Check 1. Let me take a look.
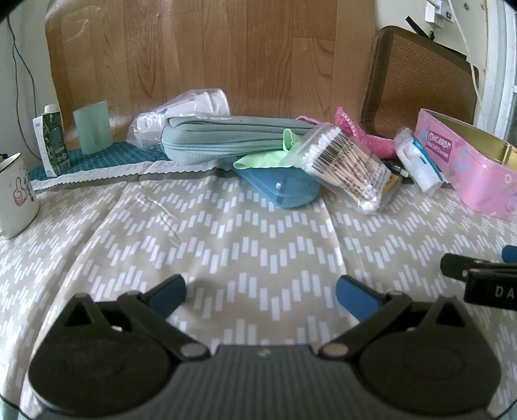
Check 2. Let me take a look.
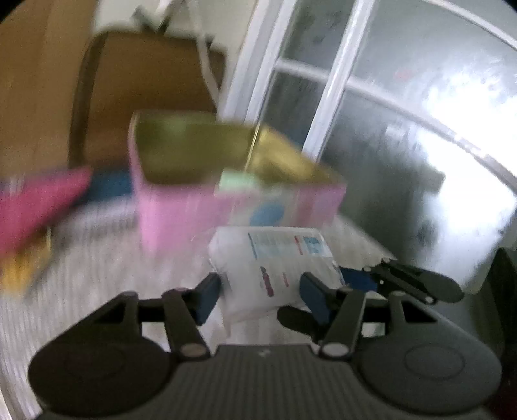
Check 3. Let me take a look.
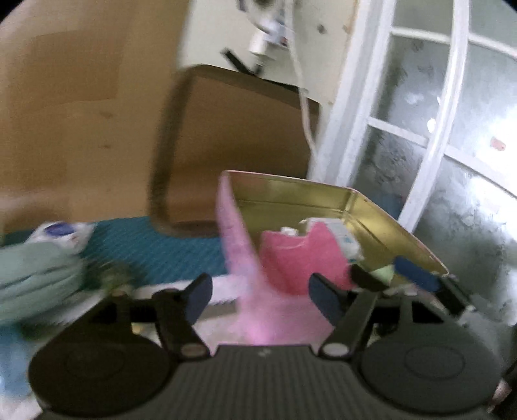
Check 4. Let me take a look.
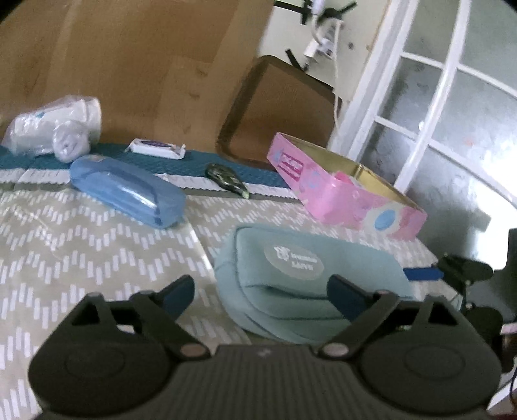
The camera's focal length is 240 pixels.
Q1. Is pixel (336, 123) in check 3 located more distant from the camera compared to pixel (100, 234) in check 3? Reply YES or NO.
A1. YES

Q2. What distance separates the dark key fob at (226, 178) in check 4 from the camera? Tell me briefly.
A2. Roughly 34.3 cm.

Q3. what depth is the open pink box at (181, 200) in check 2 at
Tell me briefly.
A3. Roughly 21.1 cm.

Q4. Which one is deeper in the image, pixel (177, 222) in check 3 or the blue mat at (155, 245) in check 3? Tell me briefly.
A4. I'd go with pixel (177, 222) in check 3.

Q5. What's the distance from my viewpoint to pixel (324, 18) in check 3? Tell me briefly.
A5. 39.9 cm.

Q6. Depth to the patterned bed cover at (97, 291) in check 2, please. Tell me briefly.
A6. About 17.4 cm from the camera.

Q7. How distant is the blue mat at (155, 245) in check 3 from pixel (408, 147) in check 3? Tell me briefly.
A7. Close to 52.8 cm.

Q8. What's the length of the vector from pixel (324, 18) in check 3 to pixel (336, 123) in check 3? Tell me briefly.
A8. Close to 27.5 cm.

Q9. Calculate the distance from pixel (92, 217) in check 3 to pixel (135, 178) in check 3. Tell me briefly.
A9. It comes to 10.9 cm.

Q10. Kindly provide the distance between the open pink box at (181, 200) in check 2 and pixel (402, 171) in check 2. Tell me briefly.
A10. ~39.9 cm

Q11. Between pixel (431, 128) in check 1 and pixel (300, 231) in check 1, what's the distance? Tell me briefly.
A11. Somewhere around 35.3 cm.

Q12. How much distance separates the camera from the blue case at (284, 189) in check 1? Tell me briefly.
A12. Maybe 20.3 cm.

